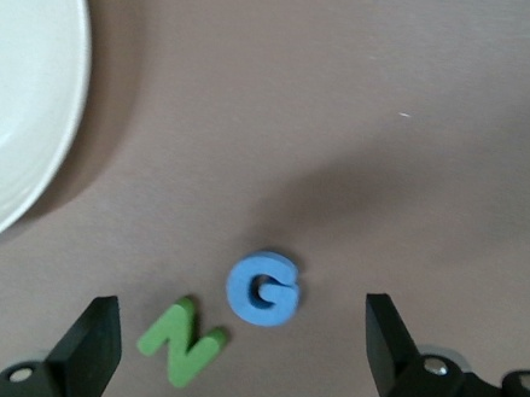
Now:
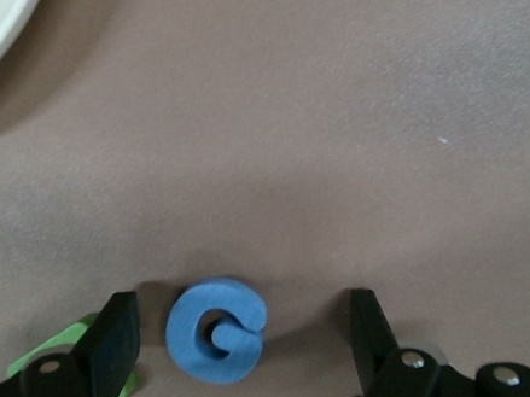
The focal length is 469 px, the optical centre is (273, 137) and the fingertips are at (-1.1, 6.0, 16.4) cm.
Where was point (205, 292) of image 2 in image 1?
[250, 264]
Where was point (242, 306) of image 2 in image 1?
[278, 270]
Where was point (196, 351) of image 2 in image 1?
[251, 307]
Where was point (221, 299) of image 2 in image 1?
[262, 268]
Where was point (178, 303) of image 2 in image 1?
[230, 275]
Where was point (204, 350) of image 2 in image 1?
[257, 304]
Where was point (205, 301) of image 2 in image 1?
[250, 270]
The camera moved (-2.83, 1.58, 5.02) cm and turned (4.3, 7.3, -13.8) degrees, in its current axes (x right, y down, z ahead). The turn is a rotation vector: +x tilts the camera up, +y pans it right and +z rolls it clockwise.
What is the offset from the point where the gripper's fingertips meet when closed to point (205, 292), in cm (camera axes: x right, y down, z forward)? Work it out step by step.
Match in image 1: (250, 264)
Lens distortion: small
With the camera's turn undone = (250, 264) rotated by (-4.3, -7.3, 13.8) degrees = (153, 288)
Parallax in x = 153 - 205 = -52 px
Pixels from centre = 153 - 273 = -120 px
Depth = (focal length * move right - pixels from centre * move ahead) / parallax = (469 * (-2.83) - (-120) * 5.02) / (-52) = (-1327.27 - (-602.4)) / (-52) = -724.87 / (-52) = 13.9 cm
Right of the camera = (x - centre x) * depth / focal length = (205 - 273) * 13.9 / 469 = -2.0 cm
Down from the camera = (y - centre y) * depth / focal length = (292 - 137) * 13.9 / 469 = 4.6 cm
Offset = (right, down, depth) - fingertips = (-2.0, 4.6, 13.9) - (-1.1, 6.0, 16.4) = (-0.9, -1.4, -2.5) cm
Between the fingers? maybe
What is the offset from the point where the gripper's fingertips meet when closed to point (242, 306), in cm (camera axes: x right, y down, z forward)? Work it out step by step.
Match in image 1: (278, 270)
Lens distortion: small
With the camera's turn undone = (278, 270) rotated by (-4.3, -7.3, 13.8) degrees = (180, 300)
Parallax in x = 180 - 242 = -62 px
Pixels from centre = 180 - 273 = -93 px
Depth = (focal length * move right - pixels from centre * move ahead) / parallax = (469 * (-2.83) - (-93) * 5.02) / (-62) = (-1327.27 - (-466.86)) / (-62) = -860.41 / (-62) = 13.9 cm
Right of the camera = (x - centre x) * depth / focal length = (242 - 273) * 13.9 / 469 = -0.9 cm
Down from the camera = (y - centre y) * depth / focal length = (306 - 137) * 13.9 / 469 = 5.0 cm
Offset = (right, down, depth) - fingertips = (-0.9, 5.0, 13.9) - (-1.1, 6.0, 16.4) = (0.2, -1.0, -2.5) cm
Between the fingers? maybe
